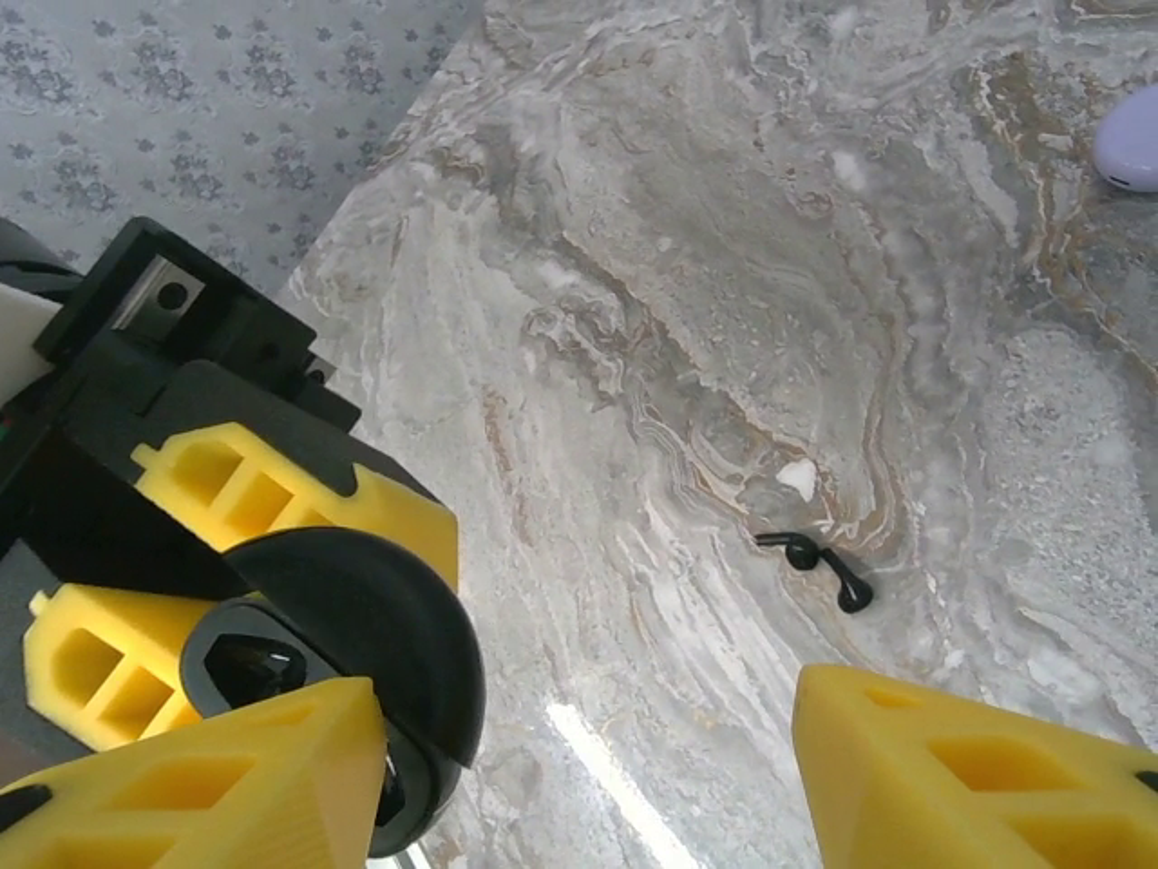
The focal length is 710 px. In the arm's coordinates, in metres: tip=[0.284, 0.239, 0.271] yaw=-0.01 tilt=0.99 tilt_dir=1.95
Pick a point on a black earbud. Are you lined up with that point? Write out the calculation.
Black earbud: pixel (802, 551)
Spot straight below the gripper: (894, 741)
Gap right in the image: about -0.025 m
Gap up in the image: about 0.084 m
Image right, in the arm's axes = (cos(yaw), sin(yaw)) = (cos(-0.01), sin(-0.01)) = (1.000, -0.010)
Image up, in the arm's axes = (-sin(yaw), cos(yaw)) = (0.010, 1.000)
Move = gap right * image right + gap up * image up = -0.025 * (1.000, -0.010) + 0.084 * (0.010, 1.000) = (-0.024, 0.084) m
New position = tip + move = (0.284, 0.239) + (-0.024, 0.084) = (0.260, 0.323) m
Length of the move = sqrt((-0.024)^2 + 0.084^2) = 0.087 m
Lined up (within 0.02 m)? 0.087 >= 0.02, so no
